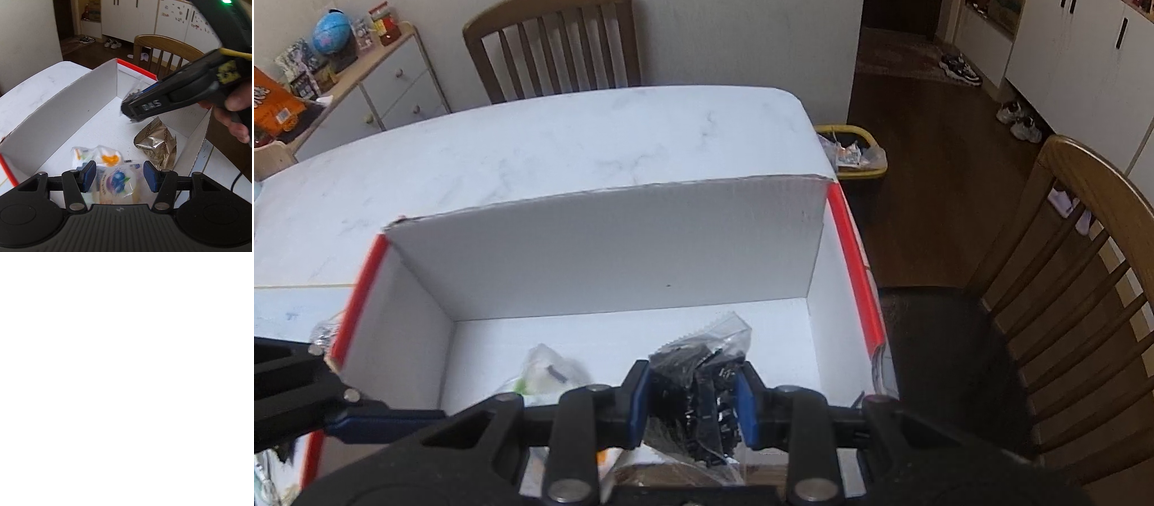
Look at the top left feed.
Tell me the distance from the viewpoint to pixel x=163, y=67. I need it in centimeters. 184
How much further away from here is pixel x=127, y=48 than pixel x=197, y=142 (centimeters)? 194
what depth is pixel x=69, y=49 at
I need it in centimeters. 210
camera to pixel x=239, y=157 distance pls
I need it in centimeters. 109
